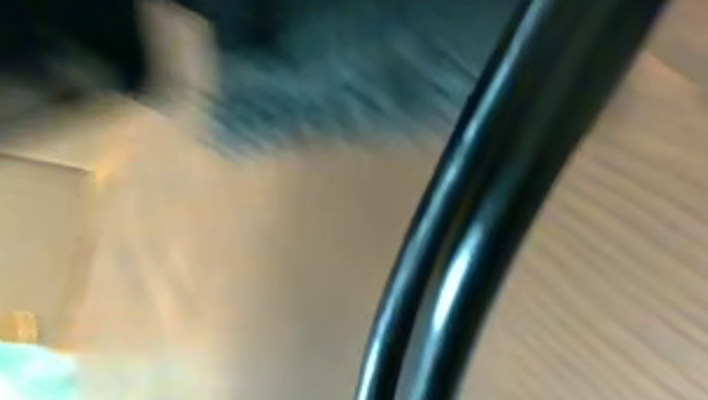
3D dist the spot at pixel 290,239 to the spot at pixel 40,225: 24.2 inches.
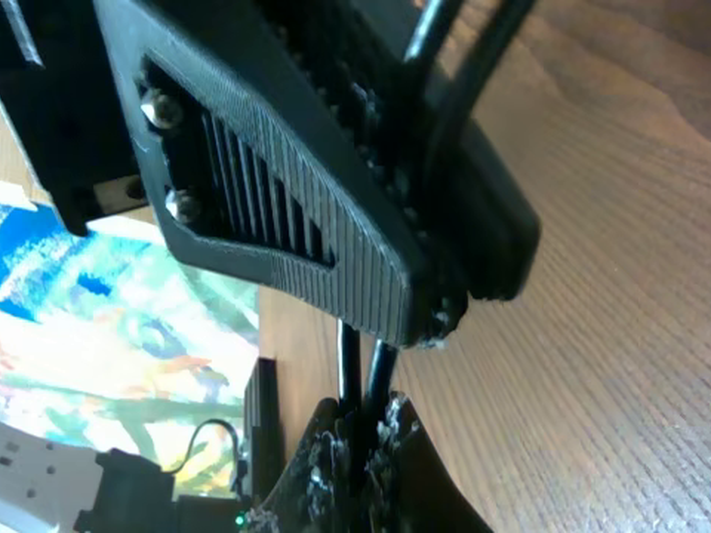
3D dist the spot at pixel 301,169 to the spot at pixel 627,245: 5.7 inches.
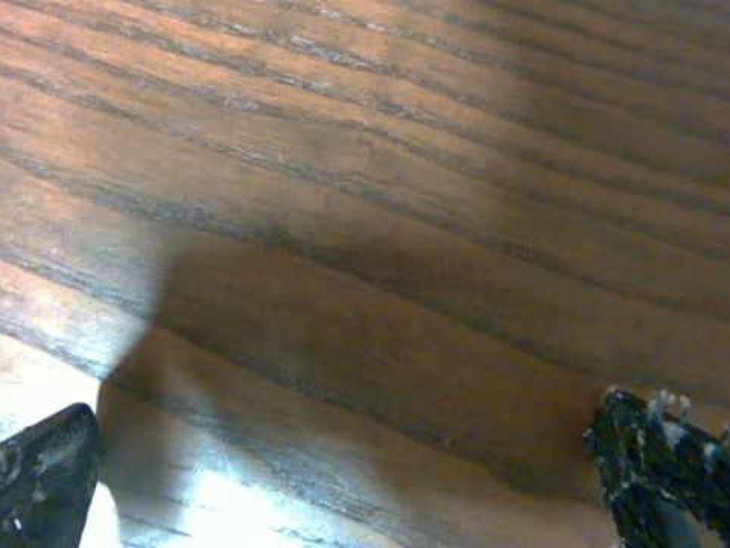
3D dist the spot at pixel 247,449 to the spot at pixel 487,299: 2.2 inches.
